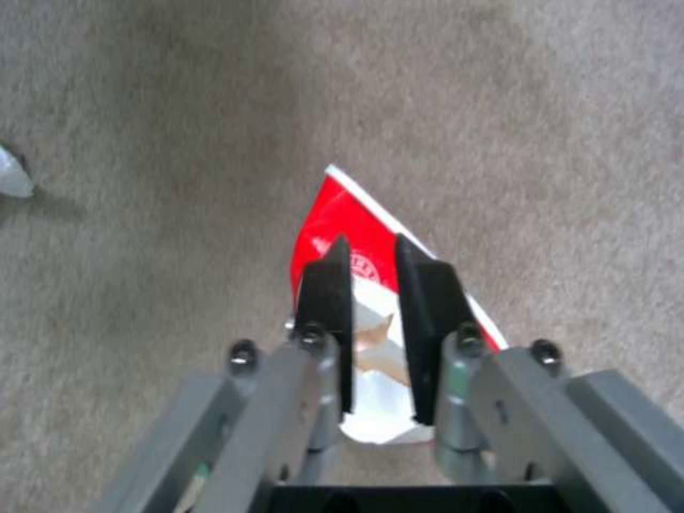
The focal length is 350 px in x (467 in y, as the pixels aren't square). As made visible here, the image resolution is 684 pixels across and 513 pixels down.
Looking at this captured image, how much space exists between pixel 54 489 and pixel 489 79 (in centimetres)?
37.9

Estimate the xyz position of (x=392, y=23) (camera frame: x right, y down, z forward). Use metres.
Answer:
(0.041, -0.141, 0.280)

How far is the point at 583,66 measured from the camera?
0.963ft

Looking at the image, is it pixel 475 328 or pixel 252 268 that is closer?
pixel 475 328

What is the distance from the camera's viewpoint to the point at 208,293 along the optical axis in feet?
0.780

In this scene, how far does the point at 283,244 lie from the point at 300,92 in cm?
8.9

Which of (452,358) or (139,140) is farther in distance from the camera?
(139,140)

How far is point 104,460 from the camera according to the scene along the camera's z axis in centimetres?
21.9

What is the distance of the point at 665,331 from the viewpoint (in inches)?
10.63

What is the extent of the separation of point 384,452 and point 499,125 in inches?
8.25

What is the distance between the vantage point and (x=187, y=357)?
231 mm

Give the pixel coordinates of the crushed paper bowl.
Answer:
(355, 235)

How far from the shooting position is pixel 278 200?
0.251m

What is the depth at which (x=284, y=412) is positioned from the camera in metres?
0.066

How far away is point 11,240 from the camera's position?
0.227 metres

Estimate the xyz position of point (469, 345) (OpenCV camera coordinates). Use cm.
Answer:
(3.3, 1.8, 8.9)

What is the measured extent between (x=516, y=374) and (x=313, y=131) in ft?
0.710
